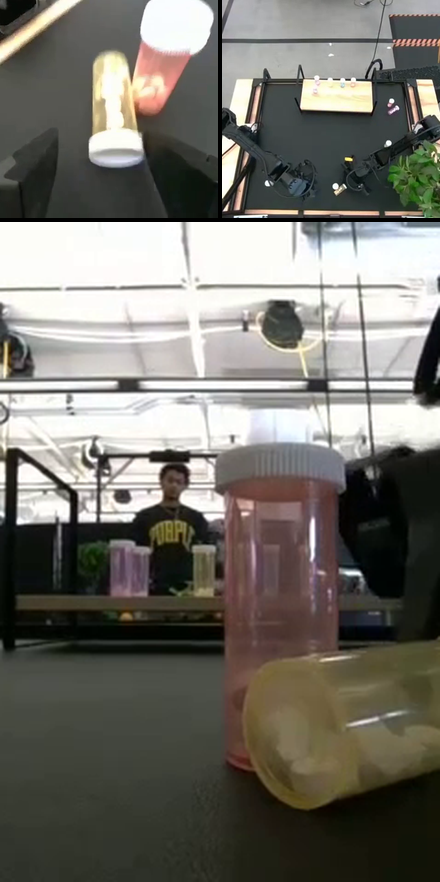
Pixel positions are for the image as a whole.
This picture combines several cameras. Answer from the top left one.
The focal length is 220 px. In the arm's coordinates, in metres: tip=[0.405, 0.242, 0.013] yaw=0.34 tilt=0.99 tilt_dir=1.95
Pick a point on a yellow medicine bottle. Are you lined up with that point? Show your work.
Yellow medicine bottle: pixel (113, 107)
Going straight down, the gripper lands at: (100, 135)
Offset right in the image ~ 0.008 m
Offset up in the image ~ 0.013 m
Image right, in the arm's axes = (cos(yaw), sin(yaw)) = (cos(0.34), sin(0.34)) = (0.943, 0.333)
Image up, in the arm's axes = (-sin(yaw), cos(yaw)) = (-0.333, 0.943)
Move = offset right * image right + offset up * image up = 0.008 * (0.943, 0.333) + 0.013 * (-0.333, 0.943) = (0.003, 0.015) m
Target = tip + move = (0.405, 0.242) + (0.003, 0.015) = (0.408, 0.257) m
Length of the move = sqrt(0.003**2 + 0.015**2) = 0.015 m
Lined up (within 0.02 m)? 0.015 < 0.02, so yes
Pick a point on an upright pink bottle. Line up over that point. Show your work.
Upright pink bottle: pixel (167, 51)
Going straight down, the gripper lands at: (100, 135)
Offset right in the image ~ 0.029 m
Offset up in the image ~ 0.022 m
Image right, in the arm's axes = (cos(yaw), sin(yaw)) = (cos(0.34), sin(0.34)) = (0.943, 0.333)
Image up, in the arm's axes = (-sin(yaw), cos(yaw)) = (-0.333, 0.943)
Move = offset right * image right + offset up * image up = 0.029 * (0.943, 0.333) + 0.022 * (-0.333, 0.943) = (0.020, 0.030) m
Target = tip + move = (0.405, 0.242) + (0.020, 0.030) = (0.425, 0.272) m
Length of the move = sqrt(0.020**2 + 0.030**2) = 0.036 m
Already lined up (within 0.02 m)? 0.036 >= 0.02, so no
